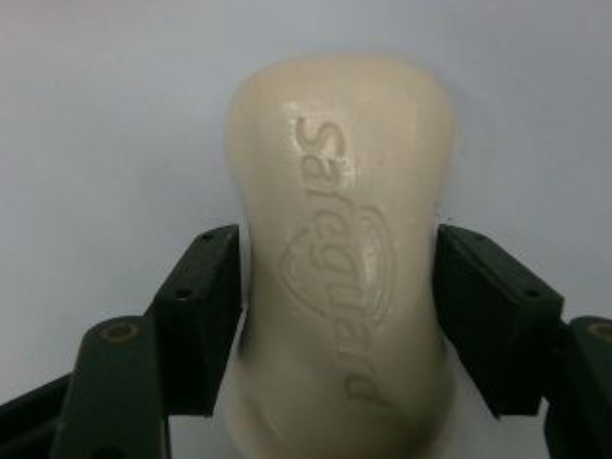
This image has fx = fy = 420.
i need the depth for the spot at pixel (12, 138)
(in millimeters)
111 millimeters, roughly.

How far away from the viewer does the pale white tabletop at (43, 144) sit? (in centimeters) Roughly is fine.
The pale white tabletop at (43, 144) sits about 11 centimeters away.

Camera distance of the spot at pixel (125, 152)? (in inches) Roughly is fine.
Around 4 inches.

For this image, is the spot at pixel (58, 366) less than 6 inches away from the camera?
Yes.

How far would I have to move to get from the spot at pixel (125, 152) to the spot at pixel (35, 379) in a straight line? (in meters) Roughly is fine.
0.06 meters or so.

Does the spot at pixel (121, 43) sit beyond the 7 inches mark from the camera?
No.

